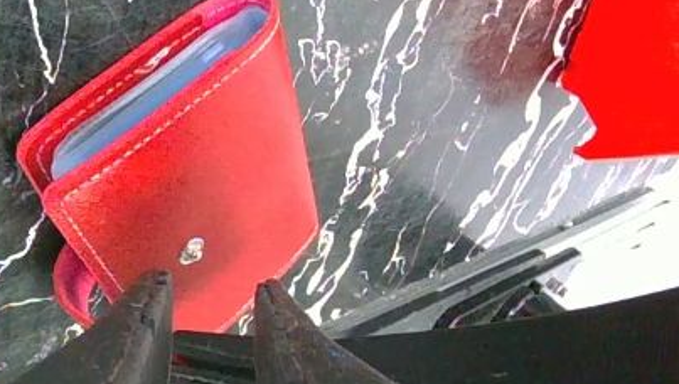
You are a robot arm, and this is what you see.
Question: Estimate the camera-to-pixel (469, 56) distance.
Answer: 12.0in

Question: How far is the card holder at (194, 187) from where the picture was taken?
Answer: 7.5in

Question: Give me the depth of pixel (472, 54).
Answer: 12.0in

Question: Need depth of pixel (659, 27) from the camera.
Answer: 13.3in

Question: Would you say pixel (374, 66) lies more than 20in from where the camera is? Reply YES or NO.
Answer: NO

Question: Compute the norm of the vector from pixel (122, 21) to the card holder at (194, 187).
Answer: 1.9in

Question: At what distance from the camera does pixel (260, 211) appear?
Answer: 8.8in

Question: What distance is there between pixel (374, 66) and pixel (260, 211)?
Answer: 2.8in

